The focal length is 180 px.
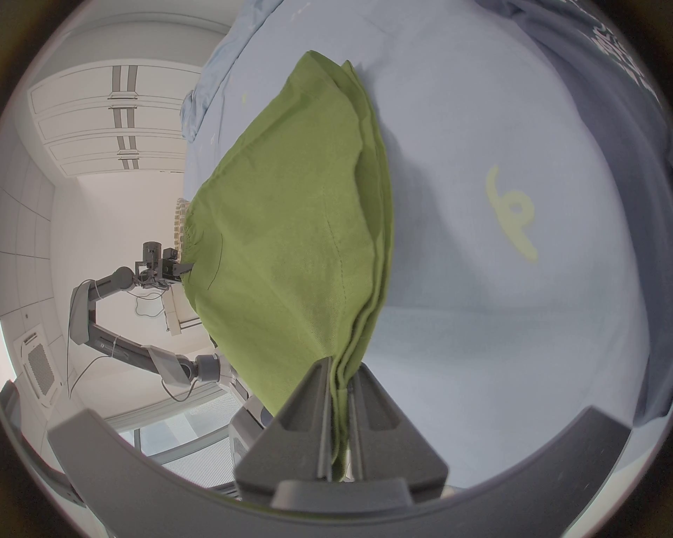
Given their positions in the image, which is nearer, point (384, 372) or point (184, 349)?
point (384, 372)

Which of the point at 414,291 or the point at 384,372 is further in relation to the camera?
the point at 384,372

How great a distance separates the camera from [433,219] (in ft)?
0.31

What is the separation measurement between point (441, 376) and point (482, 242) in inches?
3.44

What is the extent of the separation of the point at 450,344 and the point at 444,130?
0.13 m

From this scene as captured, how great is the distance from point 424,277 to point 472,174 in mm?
65

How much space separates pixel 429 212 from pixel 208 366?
61.2cm

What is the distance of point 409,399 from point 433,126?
0.19 meters

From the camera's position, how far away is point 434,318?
10.0 cm

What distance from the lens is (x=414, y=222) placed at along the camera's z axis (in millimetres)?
102

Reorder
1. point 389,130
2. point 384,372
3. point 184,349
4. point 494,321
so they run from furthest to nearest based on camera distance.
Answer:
1. point 184,349
2. point 384,372
3. point 389,130
4. point 494,321

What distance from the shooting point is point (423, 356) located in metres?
0.11

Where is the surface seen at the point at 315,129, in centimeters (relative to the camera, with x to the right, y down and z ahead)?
(-1.6, -11.3, 12.4)

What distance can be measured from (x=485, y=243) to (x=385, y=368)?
0.11m

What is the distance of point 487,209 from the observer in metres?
0.07

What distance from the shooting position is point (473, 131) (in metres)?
0.07

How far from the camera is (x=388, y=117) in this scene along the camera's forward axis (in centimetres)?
10.0

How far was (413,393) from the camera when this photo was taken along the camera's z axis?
0.11 m

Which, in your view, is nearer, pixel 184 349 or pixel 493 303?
pixel 493 303

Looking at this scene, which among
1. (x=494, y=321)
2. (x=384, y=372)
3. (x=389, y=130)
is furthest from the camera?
(x=384, y=372)

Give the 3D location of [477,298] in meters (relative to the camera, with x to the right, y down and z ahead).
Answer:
(0.077, 0.016, 0.083)

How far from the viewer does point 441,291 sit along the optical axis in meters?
0.10

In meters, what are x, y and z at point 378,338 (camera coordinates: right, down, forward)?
(0.032, 0.052, 0.129)
